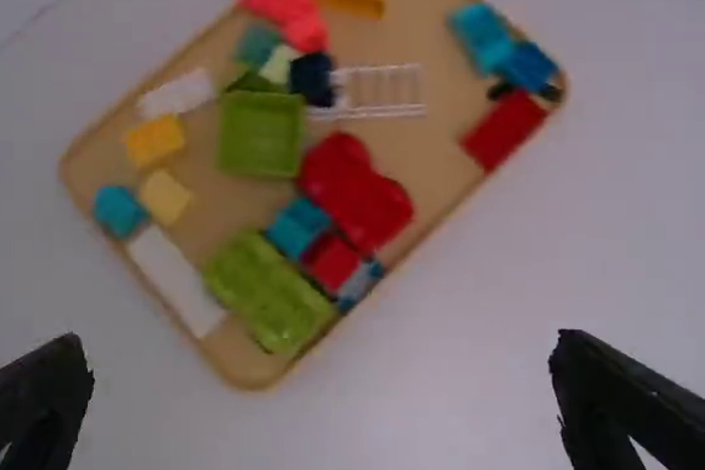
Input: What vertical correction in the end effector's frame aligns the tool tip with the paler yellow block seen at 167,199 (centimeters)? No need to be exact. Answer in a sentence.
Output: The gripper's vertical error to the paler yellow block seen at 167,199, expressed in its own frame, is 11 centimeters down.
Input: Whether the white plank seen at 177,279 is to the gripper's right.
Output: No
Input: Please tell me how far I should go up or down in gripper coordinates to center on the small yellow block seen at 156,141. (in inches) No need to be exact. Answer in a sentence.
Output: The up/down offset of the small yellow block seen at 156,141 from the tool axis, in the gripper's own frame, is 3 inches down.
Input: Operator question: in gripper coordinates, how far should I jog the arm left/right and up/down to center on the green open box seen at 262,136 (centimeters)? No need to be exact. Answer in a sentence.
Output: The in-plane displacement from the gripper axis to the green open box seen at 262,136 amounts to 5 centimeters left and 6 centimeters down.
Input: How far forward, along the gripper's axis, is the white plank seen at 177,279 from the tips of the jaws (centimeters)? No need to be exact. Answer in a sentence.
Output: Along the tool axis, the white plank seen at 177,279 sits beyond the tool tip by 24 centimeters.
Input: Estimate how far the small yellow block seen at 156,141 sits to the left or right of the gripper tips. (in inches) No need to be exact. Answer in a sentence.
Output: The arm's lateral step to align the jaws with the small yellow block seen at 156,141 is 5 inches left.
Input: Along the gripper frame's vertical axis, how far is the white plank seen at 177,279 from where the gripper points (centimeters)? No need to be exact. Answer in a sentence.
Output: In the end effector's frame, the vertical correction needed to align with the white plank seen at 177,279 is 16 centimeters down.
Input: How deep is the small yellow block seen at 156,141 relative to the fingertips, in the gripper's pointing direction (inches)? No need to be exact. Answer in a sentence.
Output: The small yellow block seen at 156,141 lies ahead of the gripper tips, along the gripper axis, by 12 inches.
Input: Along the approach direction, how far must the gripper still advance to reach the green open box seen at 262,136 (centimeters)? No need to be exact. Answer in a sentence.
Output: Along the tool axis, the green open box seen at 262,136 sits beyond the tool tip by 29 centimeters.
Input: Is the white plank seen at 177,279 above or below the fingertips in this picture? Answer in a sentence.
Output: The white plank seen at 177,279 appears above the fingertips in the picture.
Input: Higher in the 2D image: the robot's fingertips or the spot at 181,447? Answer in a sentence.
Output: The robot's fingertips are higher in the 2D image.
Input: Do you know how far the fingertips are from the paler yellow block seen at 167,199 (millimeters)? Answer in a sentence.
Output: The separation between the fingertips and the paler yellow block seen at 167,199 measures 322 millimeters.
